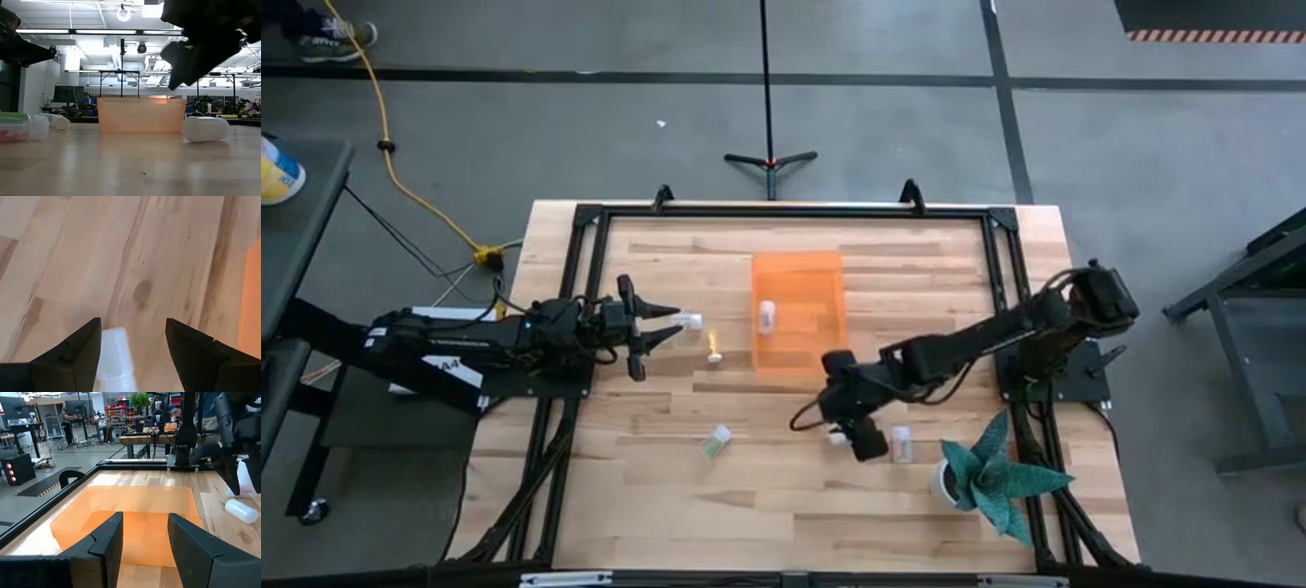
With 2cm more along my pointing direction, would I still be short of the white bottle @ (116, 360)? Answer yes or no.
yes

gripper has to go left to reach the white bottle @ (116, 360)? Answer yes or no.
yes

